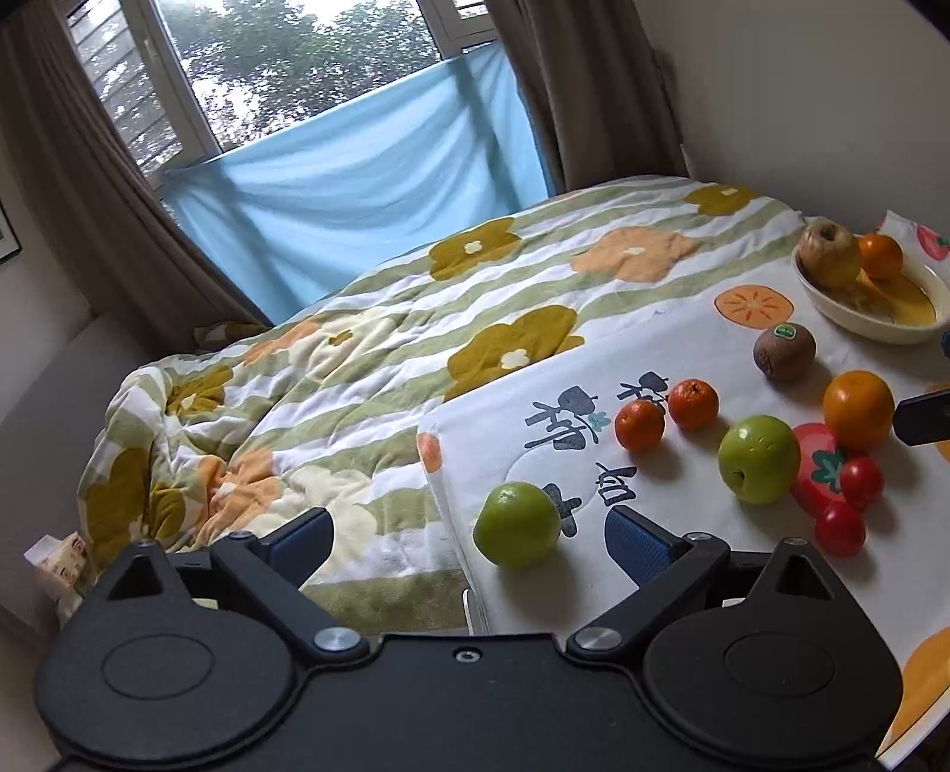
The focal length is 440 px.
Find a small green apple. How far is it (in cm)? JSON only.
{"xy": [517, 523], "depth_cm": 24.8}
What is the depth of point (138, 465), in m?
0.704
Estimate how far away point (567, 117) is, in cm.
123.1
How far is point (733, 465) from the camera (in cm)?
22.5
